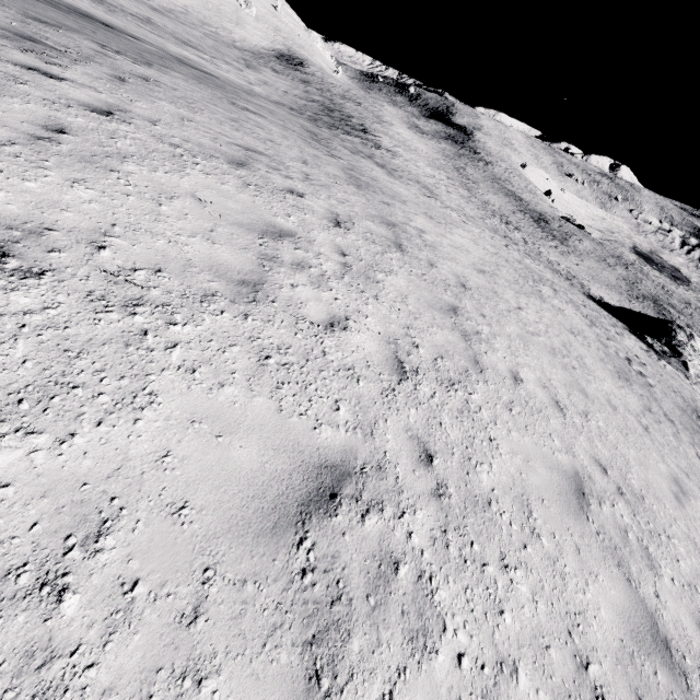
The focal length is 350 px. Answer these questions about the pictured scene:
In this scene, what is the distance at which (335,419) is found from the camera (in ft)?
11.5

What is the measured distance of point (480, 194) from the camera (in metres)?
59.7

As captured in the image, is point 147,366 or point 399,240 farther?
point 399,240

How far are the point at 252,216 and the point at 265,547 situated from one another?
4.73 meters

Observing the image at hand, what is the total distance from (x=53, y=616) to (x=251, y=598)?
0.95m

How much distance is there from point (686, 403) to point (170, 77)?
2273cm

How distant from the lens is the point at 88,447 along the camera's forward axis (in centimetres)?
218

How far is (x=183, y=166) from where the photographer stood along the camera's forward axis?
17.6 feet

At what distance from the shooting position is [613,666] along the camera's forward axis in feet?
10.3

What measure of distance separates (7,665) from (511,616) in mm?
3302

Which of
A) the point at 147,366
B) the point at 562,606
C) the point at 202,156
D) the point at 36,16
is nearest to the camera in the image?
the point at 147,366

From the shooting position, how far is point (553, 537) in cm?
398

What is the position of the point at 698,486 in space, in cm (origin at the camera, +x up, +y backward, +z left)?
(-310, -796, -792)

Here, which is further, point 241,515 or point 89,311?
point 89,311

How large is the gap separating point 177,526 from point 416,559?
6.08 feet

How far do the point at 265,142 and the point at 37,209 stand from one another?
25.3ft

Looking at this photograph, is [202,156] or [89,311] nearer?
[89,311]

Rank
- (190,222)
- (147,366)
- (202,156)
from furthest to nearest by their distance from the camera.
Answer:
(202,156) > (190,222) > (147,366)

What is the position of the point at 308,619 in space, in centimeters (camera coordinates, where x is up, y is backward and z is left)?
(-167, -217, 25)

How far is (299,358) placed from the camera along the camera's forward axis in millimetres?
3811

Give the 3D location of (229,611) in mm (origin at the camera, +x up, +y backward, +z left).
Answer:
(-1490, -1990, 687)

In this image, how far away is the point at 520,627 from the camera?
2924 mm

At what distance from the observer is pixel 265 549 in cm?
231
